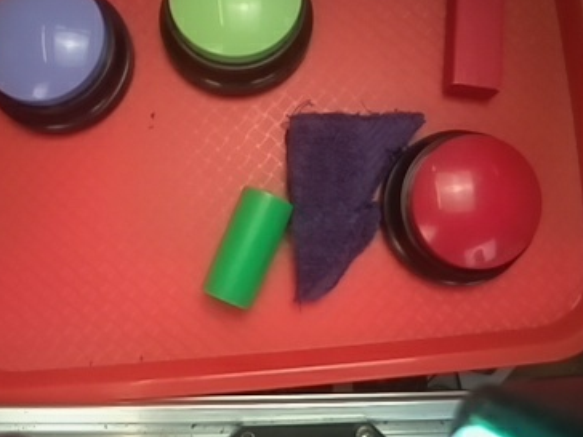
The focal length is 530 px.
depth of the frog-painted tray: not in frame
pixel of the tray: (96, 324)
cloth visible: yes
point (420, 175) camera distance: 28 centimetres
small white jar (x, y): not visible
